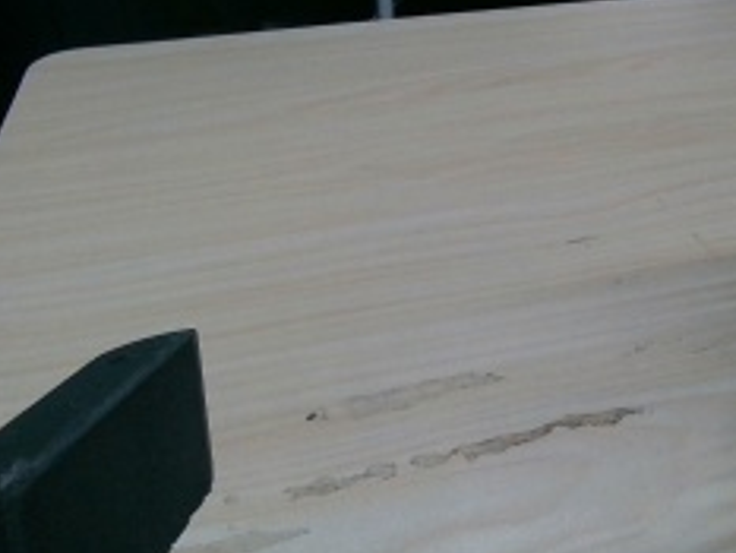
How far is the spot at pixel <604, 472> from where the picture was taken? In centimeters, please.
Its depth is about 17.2 centimeters.
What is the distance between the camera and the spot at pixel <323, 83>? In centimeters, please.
Estimated at 37.6 centimeters.
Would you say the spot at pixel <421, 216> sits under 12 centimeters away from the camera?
No.
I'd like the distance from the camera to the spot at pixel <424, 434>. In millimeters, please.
188 millimeters from the camera.
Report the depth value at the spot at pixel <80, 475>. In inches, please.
I'd estimate 2.6 inches.
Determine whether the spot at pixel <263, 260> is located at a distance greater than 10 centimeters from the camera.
Yes.
